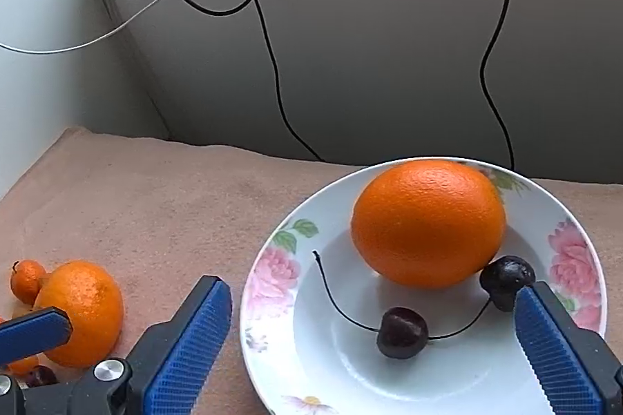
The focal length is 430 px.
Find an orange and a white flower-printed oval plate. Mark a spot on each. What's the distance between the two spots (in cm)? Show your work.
Orange: pixel (429, 219), depth ≈ 18.6 cm
White flower-printed oval plate: pixel (461, 407), depth ≈ 16.6 cm
Difference across the image ≈ 8.5 cm
Depth difference = 18.6 - 16.6 = 2.0 cm
Total distance = √(difference across the image² + depth difference²) = √(8.5² + 2.0²) = 8.7 cm
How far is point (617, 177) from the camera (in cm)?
39.3
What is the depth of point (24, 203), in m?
0.36
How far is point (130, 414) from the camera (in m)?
0.06
